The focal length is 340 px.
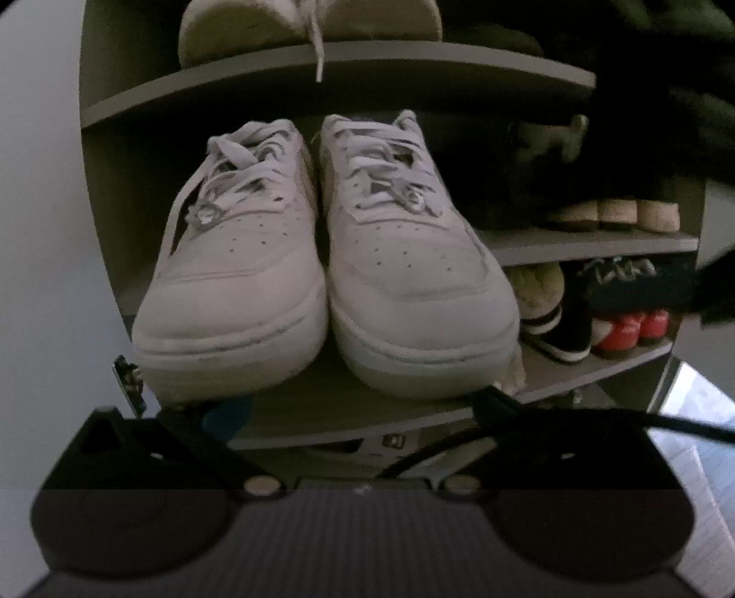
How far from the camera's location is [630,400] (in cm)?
50.1

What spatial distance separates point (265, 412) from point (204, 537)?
344 mm

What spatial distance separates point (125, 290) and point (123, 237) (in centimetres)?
5.5

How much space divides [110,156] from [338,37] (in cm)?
22.7

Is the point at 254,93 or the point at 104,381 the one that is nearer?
the point at 104,381

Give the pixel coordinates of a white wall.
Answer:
(42, 230)

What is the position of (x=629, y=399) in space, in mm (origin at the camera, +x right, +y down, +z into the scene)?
(521, 186, 505)

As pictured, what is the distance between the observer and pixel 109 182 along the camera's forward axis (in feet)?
0.76

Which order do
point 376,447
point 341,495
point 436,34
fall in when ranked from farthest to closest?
1. point 376,447
2. point 436,34
3. point 341,495

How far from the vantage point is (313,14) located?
6.48 inches

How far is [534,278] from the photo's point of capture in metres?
0.33

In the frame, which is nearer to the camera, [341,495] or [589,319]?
[341,495]

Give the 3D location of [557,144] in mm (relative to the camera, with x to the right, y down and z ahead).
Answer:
(214, -177, 304)

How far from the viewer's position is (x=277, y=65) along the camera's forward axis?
0.651ft

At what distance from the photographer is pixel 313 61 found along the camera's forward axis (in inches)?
7.94

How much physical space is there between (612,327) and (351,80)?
434 millimetres

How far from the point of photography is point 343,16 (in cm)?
17.3

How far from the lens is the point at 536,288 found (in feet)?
1.07
